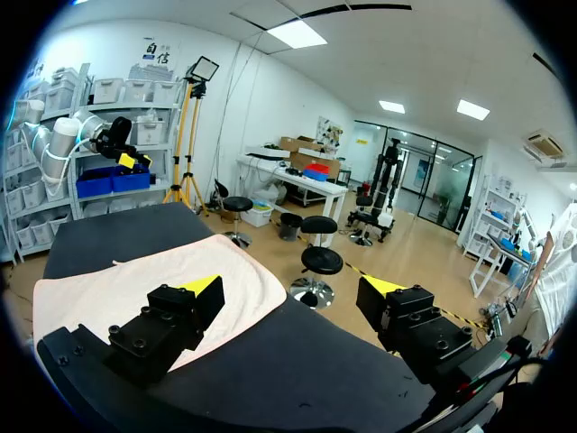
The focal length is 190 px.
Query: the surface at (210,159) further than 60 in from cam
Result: Yes.
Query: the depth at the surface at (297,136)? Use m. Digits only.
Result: 3.097
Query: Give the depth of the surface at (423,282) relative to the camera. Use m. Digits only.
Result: 1.676
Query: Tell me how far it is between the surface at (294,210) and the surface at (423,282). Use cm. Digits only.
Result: 207.8
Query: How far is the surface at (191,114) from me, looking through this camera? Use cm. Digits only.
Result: 168.3
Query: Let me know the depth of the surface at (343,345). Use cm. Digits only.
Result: 32.2
